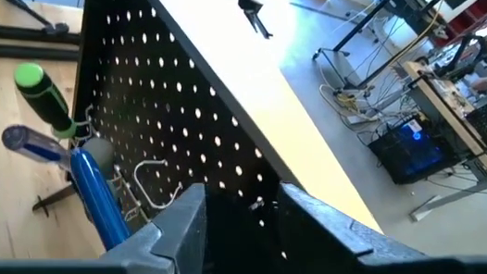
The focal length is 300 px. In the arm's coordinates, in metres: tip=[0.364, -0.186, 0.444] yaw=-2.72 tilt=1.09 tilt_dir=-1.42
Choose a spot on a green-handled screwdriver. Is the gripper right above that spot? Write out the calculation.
Green-handled screwdriver: pixel (43, 93)
Going straight down, the gripper lands: below the image
Offset right in the image: about -0.104 m
Offset up in the image: about 0.137 m
Image right, in the arm's axes = (cos(yaw), sin(yaw)) = (cos(-2.72), sin(-2.72)) = (-0.912, -0.409)
Image up, in the arm's axes = (-sin(yaw), cos(yaw)) = (0.409, -0.912)
Move = offset right * image right + offset up * image up = -0.104 * (-0.912, -0.409) + 0.137 * (0.409, -0.912) = (0.151, -0.082) m
New position = tip + move = (0.364, -0.186) + (0.151, -0.082) = (0.515, -0.268) m
Distance to move = sqrt(0.151^2 + (-0.082)^2) = 0.172 m
Lined up (within 0.02 m)? 0.172 >= 0.02, so no
